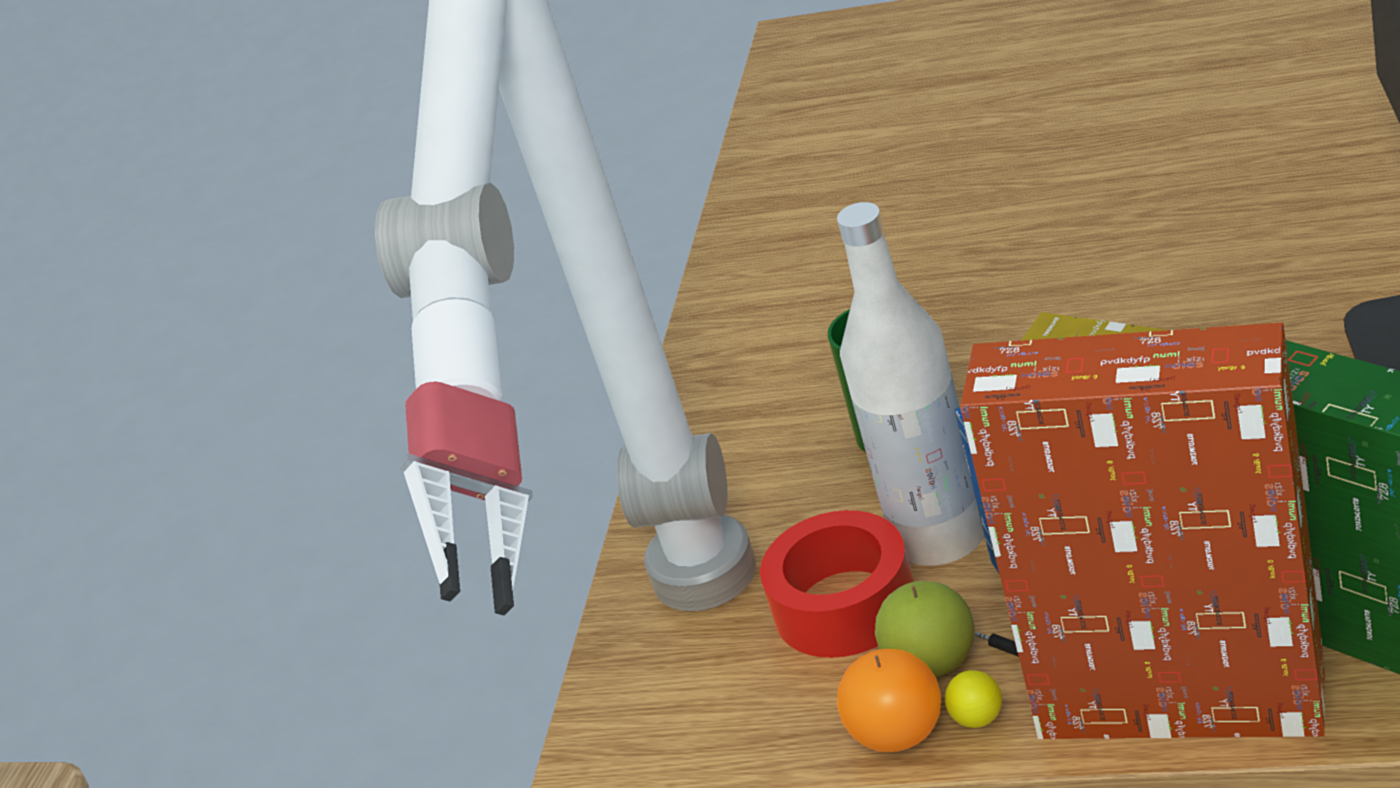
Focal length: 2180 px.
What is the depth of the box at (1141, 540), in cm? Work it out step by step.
Real size ≈ 19.5 cm
Opposite edges: (996, 558), (1306, 520)
Size in the image = √((1306 − 996)² + (558 − 520)²) = 312 px
Depth = focal length × real size / size in the image = 2180 × 19.5 / 312 = 136.2 cm
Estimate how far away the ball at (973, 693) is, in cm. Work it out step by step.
Real size ≈ 3.9 cm
Opposite edges: (973, 670), (973, 727)
Size in the image = 727 − 670 = 57 px
Depth = focal length × real size / size in the image = 2180 × 3.9 / 57 = 149.2 cm
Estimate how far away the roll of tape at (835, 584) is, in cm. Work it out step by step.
Real size ≈ 10.8 cm
Opposite edges: (769, 606), (908, 562)
Size in the image = √((908 − 769)² + (606 − 562)²) = 146 px
Depth = focal length × real size / size in the image = 2180 × 10.8 / 146 = 161.3 cm
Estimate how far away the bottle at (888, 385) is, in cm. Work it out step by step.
Real size ≈ 7.4 cm
Opposite edges: (851, 395), (950, 371)
Size in the image = √((950 − 851)² + (395 − 371)²) = 102 px
Depth = focal length × real size / size in the image = 2180 × 7.4 / 102 = 158.2 cm
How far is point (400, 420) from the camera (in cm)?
366.8
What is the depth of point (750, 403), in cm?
189.6
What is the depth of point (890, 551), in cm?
162.4
